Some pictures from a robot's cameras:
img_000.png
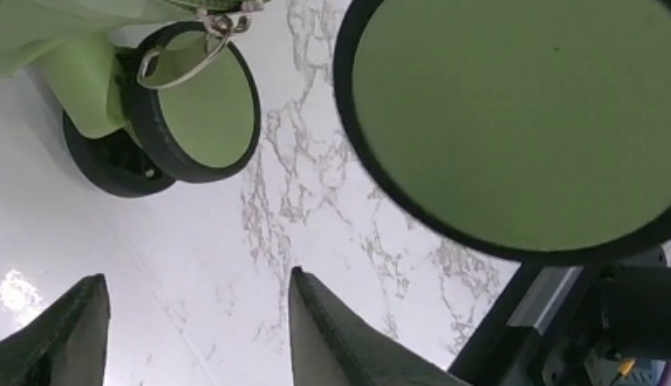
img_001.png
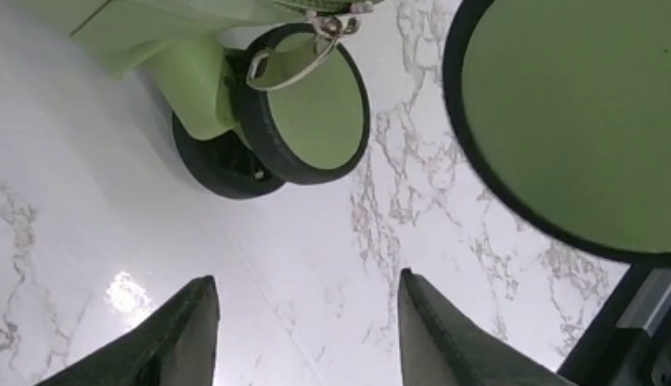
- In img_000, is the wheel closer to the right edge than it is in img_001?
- no
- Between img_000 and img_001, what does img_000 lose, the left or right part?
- left
